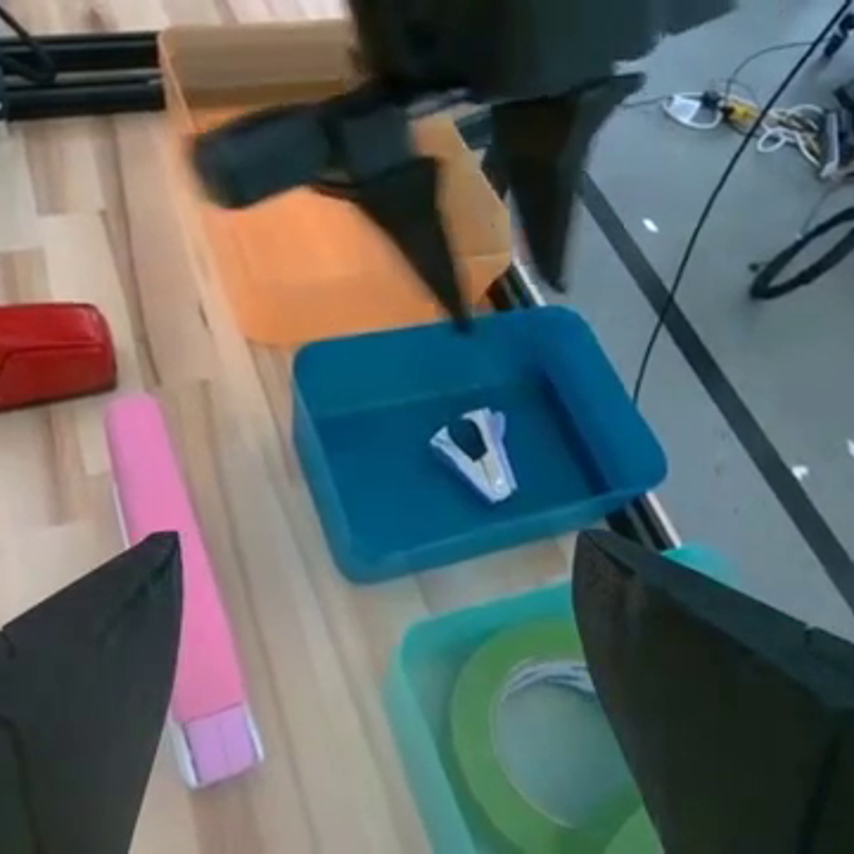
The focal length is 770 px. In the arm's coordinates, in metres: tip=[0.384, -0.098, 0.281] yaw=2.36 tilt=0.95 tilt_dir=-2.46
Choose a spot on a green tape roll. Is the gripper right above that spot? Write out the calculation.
Green tape roll: at (534, 644)
Going straight down, the gripper lands at: (243, 824)
Error right in the picture ≈ 0.142 m
Error up in the picture ≈ 0.082 m
Picture right, in the arm's axes = (cos(yaw), sin(yaw)) = (cos(2.36), sin(2.36)) = (-0.710, 0.704)
Picture up, in the arm's axes = (-sin(yaw), cos(yaw)) = (-0.704, -0.710)
Move = error right × picture right + error up × picture up = 0.142 × (-0.710, 0.704) + 0.082 × (-0.704, -0.710) = (-0.159, 0.042) m
Goal = tip + move = (0.384, -0.098) + (-0.159, 0.042) = (0.225, -0.056) m
Length of the move = √((-0.159)² + 0.042²) = 0.164 m
Lined up (within 0.02 m)? 0.164 ≥ 0.02, so no
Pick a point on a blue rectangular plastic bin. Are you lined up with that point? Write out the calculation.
Blue rectangular plastic bin: at (385, 383)
Going straight down, the gripper lands at: (243, 824)
Error right in the picture ≈ 0.072 m
Error up in the picture ≈ 0.239 m
Picture right, in the arm's axes = (cos(yaw), sin(yaw)) = (cos(2.36), sin(2.36)) = (-0.710, 0.704)
Picture up, in the arm's axes = (-sin(yaw), cos(yaw)) = (-0.704, -0.710)
Move = error right × picture right + error up × picture up = 0.072 × (-0.710, 0.704) + 0.239 × (-0.704, -0.710) = (-0.219, -0.119) m
Goal = tip + move = (0.384, -0.098) + (-0.219, -0.119) = (0.165, -0.217) m
Length of the move = √((-0.219)² + (-0.119)²) = 0.249 m
Lined up (within 0.02 m)? 0.249 ≥ 0.02, so no
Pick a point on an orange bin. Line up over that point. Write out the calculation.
Orange bin: at (371, 297)
Going straight down, the gripper lands at: (243, 824)
Error right in the picture ≈ 0.060 m
Error up in the picture ≈ 0.287 m
Picture right, in the arm's axes = (cos(yaw), sin(yaw)) = (cos(2.36), sin(2.36)) = (-0.710, 0.704)
Picture up, in the arm's axes = (-sin(yaw), cos(yaw)) = (-0.704, -0.710)
Move = error right × picture right + error up × picture up = 0.060 × (-0.710, 0.704) + 0.287 × (-0.704, -0.710) = (-0.245, -0.162) m
Goal = tip + move = (0.384, -0.098) + (-0.245, -0.162) = (0.139, -0.260) m
Length of the move = √((-0.245)² + (-0.162)²) = 0.294 m
Lined up already (within 0.02 m)? 0.294 ≥ 0.02, so no
